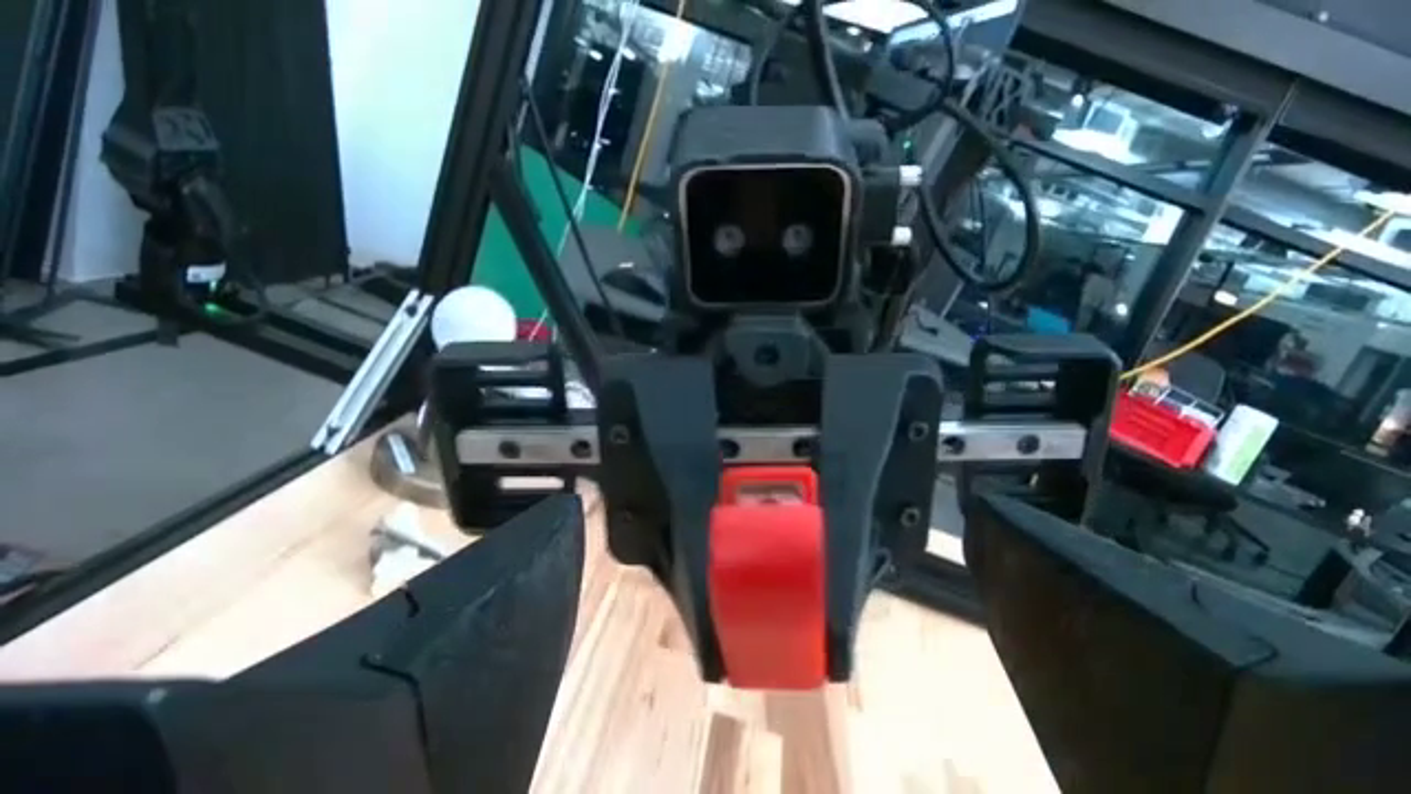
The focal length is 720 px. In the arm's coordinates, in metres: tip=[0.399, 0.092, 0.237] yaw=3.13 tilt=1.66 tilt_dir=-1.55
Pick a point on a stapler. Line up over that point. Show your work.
Stapler: at (768, 578)
Where the gripper would land: (773, 556)
Error right in the picture ≈ 0.001 m
Error up in the picture ≈ 0.000 m
Picture right, in the arm's axes = (cos(yaw), sin(yaw)) = (cos(3.13), sin(3.13)) = (-1.000, 0.012)
Picture up, in the arm's axes = (-sin(yaw), cos(yaw)) = (-0.012, -1.000)
Move = error right * picture right + error up * picture up = 0.001 * (-1.000, 0.012) + 0.000 * (-0.012, -1.000) = (-0.001, 0.000) m
Goal = tip + move = (0.399, 0.092) + (-0.001, 0.000) = (0.398, 0.092) m
Length of the move = sqrt((-0.001)^2 + 0.000^2) = 0.001 m
Lined up before the move (within 0.02 m)? 0.001 < 0.02, so yes
